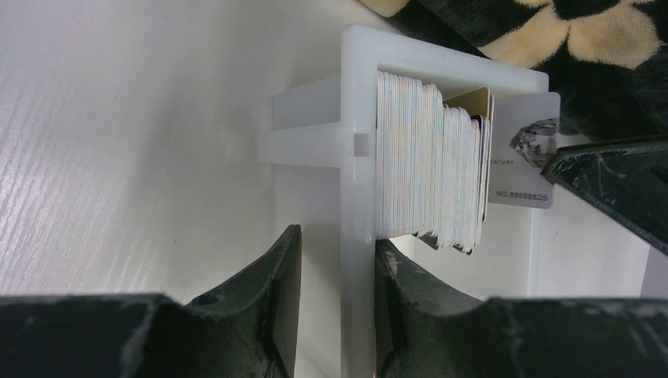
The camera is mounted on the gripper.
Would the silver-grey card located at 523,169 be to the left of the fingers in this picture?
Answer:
No
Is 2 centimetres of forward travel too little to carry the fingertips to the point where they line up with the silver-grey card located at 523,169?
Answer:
Yes
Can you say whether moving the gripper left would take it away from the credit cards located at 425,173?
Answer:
Yes
